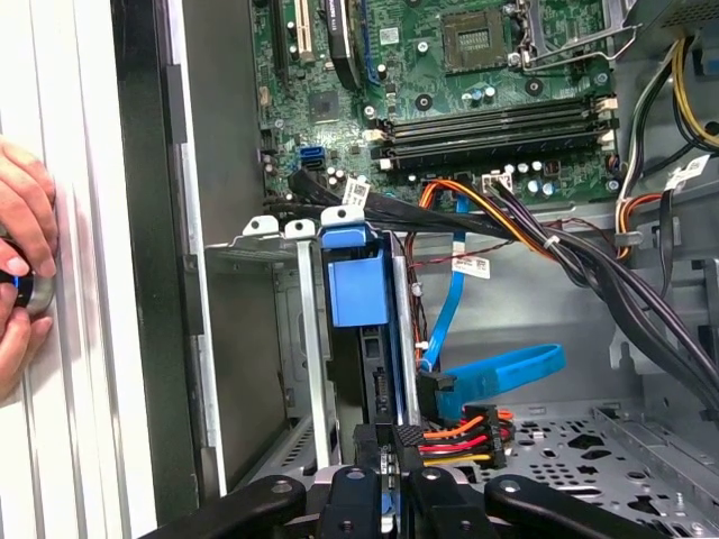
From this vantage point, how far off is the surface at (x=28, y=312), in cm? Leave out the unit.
36
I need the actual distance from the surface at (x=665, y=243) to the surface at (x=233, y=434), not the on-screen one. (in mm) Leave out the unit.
244
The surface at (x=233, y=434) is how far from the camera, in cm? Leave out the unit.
22
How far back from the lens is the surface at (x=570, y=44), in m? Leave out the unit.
0.29
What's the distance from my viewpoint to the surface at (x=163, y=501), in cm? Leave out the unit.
17
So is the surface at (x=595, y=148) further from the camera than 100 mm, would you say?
Yes.
